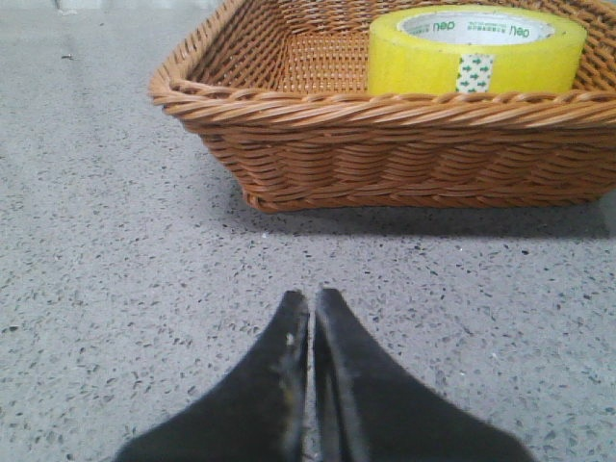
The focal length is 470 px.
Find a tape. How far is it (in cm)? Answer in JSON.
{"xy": [476, 50], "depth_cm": 21.9}
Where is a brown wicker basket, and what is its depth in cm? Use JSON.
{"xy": [290, 107], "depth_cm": 17.0}
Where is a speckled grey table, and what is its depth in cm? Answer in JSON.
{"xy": [107, 242], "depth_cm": 21.7}
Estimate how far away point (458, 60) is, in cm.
22.0
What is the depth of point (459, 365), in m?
0.16
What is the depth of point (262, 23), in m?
0.37
